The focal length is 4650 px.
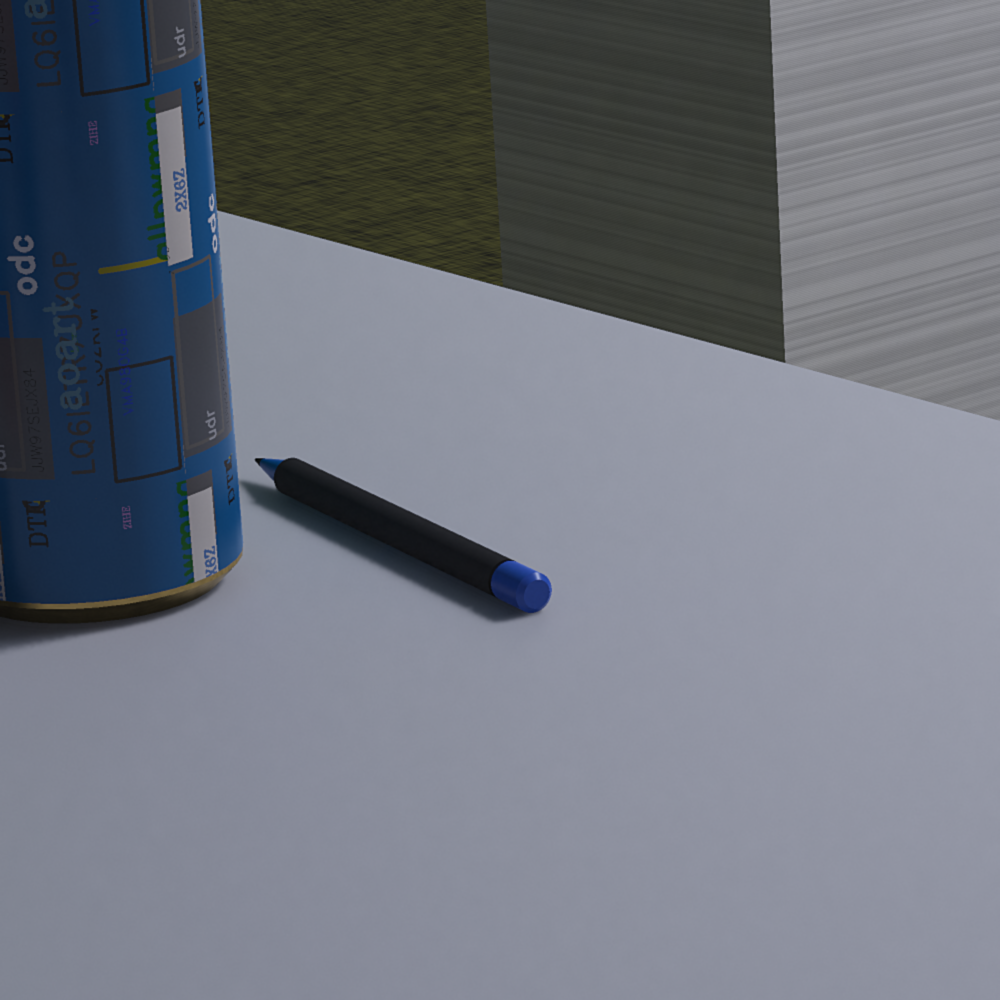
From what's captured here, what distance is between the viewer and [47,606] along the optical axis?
79.8 cm

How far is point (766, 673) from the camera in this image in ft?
2.483

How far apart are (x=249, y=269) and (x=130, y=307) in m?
0.249

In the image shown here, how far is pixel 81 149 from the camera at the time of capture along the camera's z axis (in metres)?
0.774

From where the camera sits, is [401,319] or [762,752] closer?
[762,752]

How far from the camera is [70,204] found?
2.547ft

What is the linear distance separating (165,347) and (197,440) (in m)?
0.019

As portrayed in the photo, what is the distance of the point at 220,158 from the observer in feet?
14.149

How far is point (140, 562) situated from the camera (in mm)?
797

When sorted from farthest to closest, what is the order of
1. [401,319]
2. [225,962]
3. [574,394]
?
[401,319] > [574,394] > [225,962]

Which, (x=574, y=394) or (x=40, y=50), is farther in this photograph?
(x=574, y=394)

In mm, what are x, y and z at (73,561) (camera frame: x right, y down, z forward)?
(-73, 11, 795)

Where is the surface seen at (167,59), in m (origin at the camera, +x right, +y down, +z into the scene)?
(-0.056, -0.074, 0.780)

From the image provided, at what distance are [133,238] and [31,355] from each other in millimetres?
26

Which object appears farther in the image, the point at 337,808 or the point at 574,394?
the point at 574,394

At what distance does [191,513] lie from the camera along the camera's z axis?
2.628ft

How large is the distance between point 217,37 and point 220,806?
418.5 cm

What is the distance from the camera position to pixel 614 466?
873mm

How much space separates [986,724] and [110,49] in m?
0.184

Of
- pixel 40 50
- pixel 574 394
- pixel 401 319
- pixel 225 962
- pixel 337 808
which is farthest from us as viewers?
pixel 401 319

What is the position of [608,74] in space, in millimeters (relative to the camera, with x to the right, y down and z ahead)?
(41, -160, 1744)

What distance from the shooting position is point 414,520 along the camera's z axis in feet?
2.703

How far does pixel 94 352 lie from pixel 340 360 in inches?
6.89
